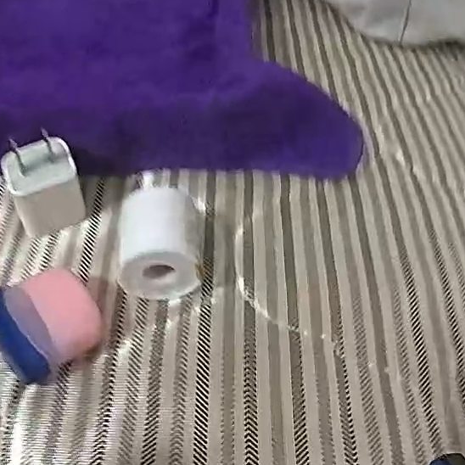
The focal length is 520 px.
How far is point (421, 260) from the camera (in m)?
0.197
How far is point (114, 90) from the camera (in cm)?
24.8
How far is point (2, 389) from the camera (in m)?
0.170
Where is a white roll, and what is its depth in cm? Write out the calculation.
Location: (159, 219)
Endpoints: (159, 187), (159, 299)
Size in pixels = 299 - 187 = 112 px
Actual size ~ 4.0 cm
Depth = focal length * actual size / size in pixels = 520 * 4.0 / 112 = 18.6 cm
